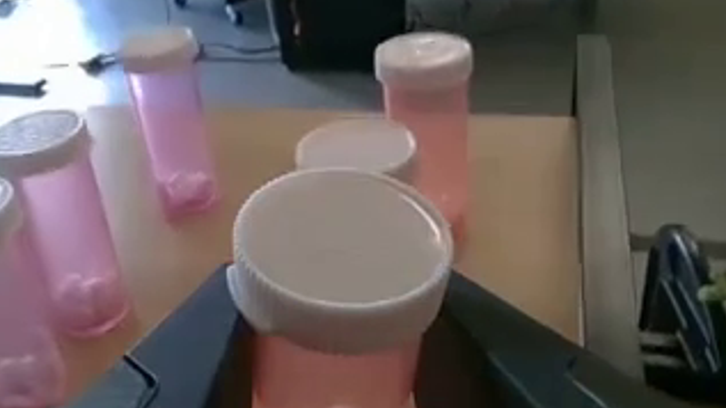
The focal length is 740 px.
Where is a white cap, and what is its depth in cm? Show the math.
Position in the image: (340, 239)
Opposite edges: (234, 250), (450, 272)
Apparent size = sqrt((450 - 234)^2 + (272 - 250)^2) = 217 px
Physical size ≈ 2.5 cm
Distance = focal length * physical size / apparent size = 740 * 2.5 / 217 = 8.5 cm
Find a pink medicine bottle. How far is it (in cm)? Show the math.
Position in the image: (156, 51)
Opposite edges: (153, 31), (202, 210)
Apparent size = sqrt((202 - 153)^2 + (210 - 31)^2) = 186 px
Physical size ≈ 6.6 cm
Distance = focal length * physical size / apparent size = 740 * 6.6 / 186 = 26.3 cm
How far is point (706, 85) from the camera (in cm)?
238.9
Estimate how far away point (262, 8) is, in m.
3.474
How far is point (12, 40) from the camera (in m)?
3.547
